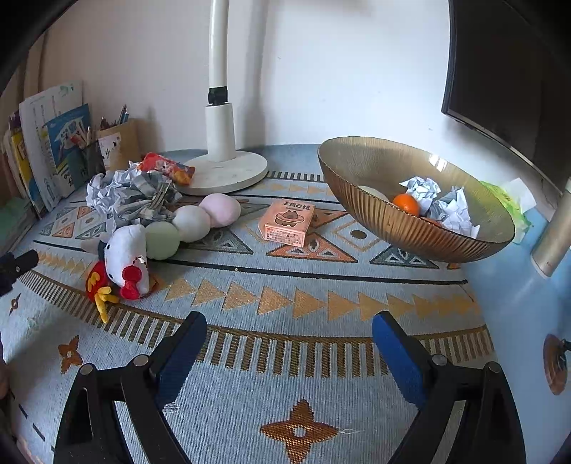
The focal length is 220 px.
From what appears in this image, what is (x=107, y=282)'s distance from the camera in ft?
0.47

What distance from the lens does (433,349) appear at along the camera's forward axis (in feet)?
0.44

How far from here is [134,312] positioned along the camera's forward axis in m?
0.15

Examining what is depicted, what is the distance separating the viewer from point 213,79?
0.819ft

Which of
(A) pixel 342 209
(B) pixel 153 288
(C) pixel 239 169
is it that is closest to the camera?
(B) pixel 153 288

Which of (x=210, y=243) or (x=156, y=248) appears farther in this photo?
(x=210, y=243)

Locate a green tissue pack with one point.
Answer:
[514,200]

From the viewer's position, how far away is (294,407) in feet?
0.36

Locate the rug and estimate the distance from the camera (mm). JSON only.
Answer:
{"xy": [321, 392], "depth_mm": 118}

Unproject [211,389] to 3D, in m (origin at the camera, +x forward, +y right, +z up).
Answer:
(0.115, -0.049, -0.088)

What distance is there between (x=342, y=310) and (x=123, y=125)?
49.6 centimetres

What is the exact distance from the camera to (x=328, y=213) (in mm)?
263

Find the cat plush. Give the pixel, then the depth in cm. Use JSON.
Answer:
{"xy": [125, 257], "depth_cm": 13.9}

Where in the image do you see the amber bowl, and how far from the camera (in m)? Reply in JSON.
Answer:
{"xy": [393, 221], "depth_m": 0.155}

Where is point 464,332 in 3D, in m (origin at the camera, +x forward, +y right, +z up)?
(0.142, 0.160, -0.073)

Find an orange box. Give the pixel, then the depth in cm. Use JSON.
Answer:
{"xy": [287, 222], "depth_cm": 21.1}

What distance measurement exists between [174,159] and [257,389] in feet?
1.50

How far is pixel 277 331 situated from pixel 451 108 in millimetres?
382

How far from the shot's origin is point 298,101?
33.0 centimetres

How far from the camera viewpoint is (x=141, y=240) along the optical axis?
150 millimetres

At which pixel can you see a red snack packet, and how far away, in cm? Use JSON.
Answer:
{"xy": [166, 167], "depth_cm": 24.8}

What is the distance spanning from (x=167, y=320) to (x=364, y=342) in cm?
15.0

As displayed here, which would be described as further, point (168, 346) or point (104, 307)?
point (104, 307)
